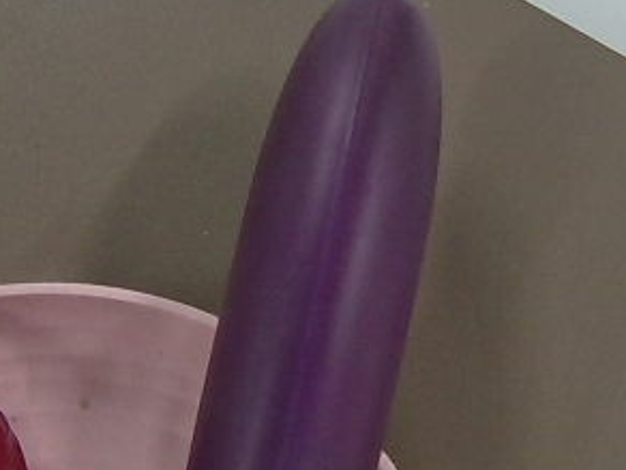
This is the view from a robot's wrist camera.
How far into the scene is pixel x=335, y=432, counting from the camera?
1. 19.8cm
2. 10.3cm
1

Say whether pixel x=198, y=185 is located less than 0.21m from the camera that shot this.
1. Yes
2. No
2

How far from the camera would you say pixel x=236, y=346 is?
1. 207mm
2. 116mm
1

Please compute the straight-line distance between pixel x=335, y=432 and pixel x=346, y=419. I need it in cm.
0.3cm

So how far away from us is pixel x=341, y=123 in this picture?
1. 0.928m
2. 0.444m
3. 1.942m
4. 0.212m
4

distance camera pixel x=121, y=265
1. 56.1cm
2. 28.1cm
2

